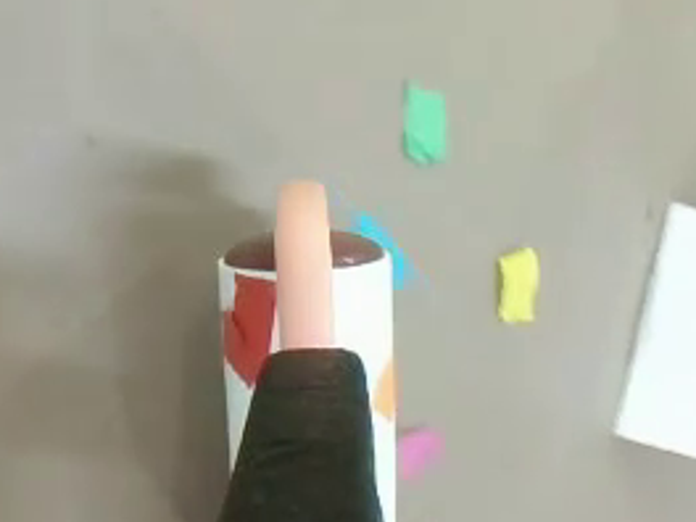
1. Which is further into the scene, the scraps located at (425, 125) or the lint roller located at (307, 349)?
Farther: the scraps
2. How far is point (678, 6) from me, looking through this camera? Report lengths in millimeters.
Depth: 401 millimetres.
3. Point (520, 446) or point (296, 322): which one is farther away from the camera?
I think point (520, 446).
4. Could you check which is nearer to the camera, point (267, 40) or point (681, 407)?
point (267, 40)
